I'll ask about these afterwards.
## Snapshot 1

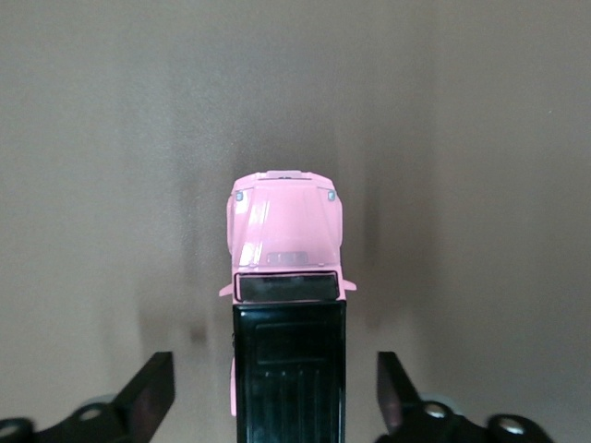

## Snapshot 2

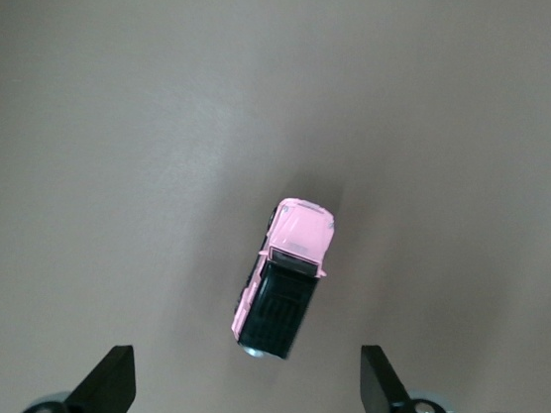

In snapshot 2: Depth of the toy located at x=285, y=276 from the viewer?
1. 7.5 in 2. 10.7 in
2.
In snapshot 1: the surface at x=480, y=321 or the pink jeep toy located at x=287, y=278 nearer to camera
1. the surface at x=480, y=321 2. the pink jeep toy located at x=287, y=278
2.
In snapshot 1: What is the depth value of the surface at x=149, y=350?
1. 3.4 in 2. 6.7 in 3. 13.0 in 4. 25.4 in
2.
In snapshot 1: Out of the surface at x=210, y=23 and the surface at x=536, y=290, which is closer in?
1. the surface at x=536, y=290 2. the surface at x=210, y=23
2.
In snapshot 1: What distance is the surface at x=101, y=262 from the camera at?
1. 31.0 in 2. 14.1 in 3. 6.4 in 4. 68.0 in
3.
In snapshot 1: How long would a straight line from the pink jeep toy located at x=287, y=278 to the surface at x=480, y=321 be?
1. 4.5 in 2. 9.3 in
1.
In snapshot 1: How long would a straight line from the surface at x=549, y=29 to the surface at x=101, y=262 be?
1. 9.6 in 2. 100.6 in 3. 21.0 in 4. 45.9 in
1.
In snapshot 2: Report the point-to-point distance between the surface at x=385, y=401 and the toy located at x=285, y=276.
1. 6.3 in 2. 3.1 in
1.
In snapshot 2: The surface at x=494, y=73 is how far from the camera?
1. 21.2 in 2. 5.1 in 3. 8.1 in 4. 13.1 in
4.
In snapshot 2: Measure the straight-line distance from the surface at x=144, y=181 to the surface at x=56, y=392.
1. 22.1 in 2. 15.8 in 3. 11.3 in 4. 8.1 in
4.
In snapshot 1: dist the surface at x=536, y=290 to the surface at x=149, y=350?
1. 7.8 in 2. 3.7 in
1.
